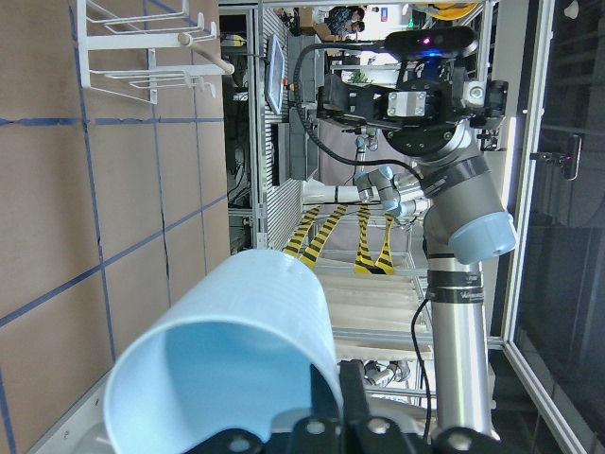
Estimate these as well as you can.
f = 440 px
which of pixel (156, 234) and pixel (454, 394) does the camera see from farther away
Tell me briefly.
Pixel (156, 234) is further.

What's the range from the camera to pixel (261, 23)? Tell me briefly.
72.8 inches from the camera.

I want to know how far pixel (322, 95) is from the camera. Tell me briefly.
13.1 inches, roughly.

